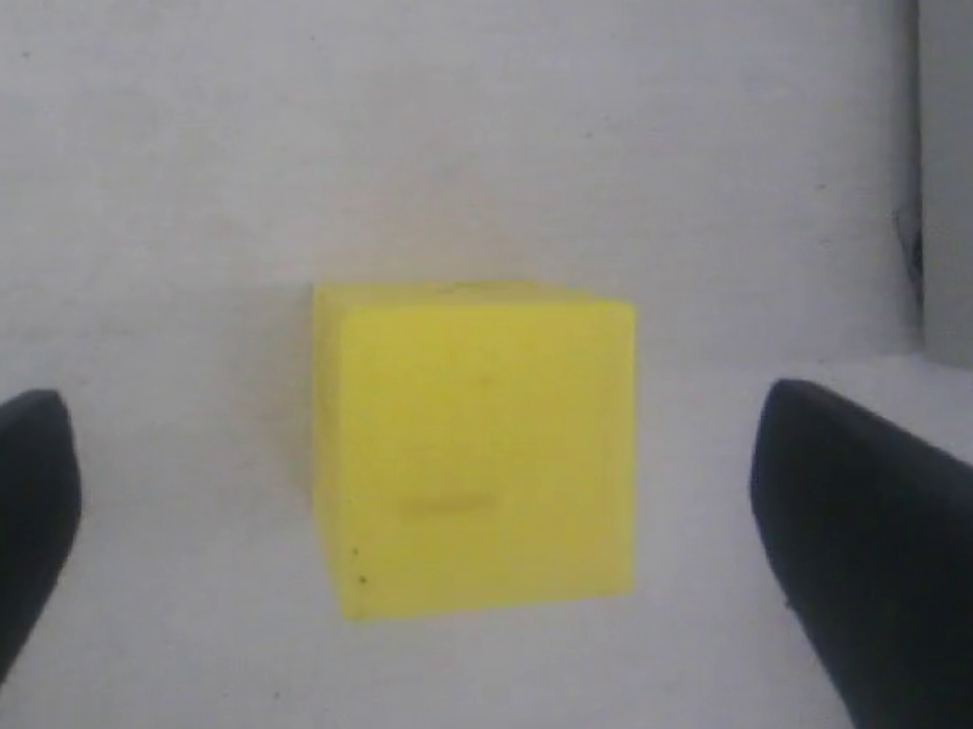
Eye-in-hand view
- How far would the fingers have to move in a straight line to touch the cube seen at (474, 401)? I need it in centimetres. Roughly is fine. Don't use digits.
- Four centimetres.
